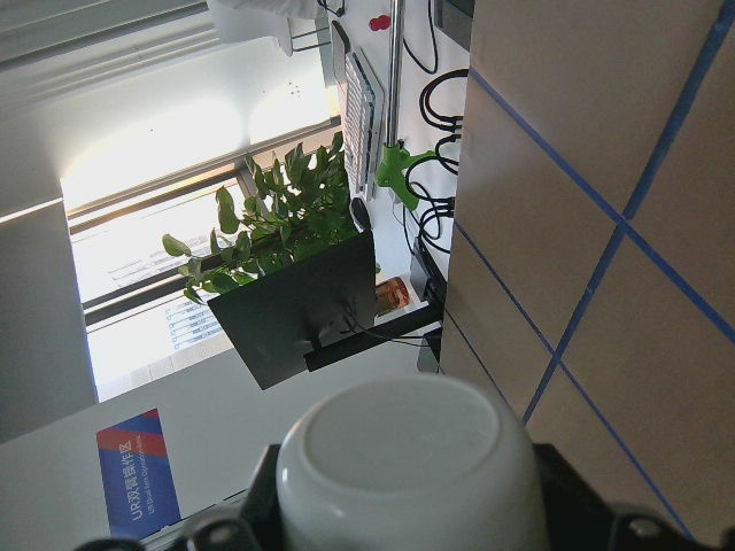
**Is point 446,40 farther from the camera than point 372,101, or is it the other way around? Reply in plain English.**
Point 372,101 sits farther back.

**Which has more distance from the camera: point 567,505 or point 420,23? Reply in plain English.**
Point 420,23 is farther.

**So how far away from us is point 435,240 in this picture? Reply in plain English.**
Close to 39.8 in.

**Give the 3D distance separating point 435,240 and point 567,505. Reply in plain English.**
~35.5 in

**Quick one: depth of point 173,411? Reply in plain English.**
Depth: 100.7 in.

